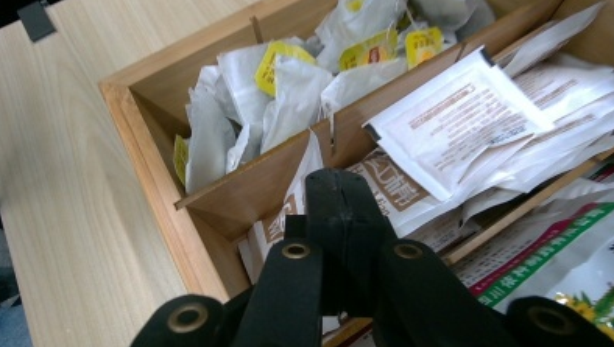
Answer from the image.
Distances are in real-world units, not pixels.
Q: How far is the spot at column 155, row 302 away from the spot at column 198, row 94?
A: 12.1 cm
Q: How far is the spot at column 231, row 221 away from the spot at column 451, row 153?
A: 10.6 cm
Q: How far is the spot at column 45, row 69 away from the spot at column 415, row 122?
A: 28.9 cm
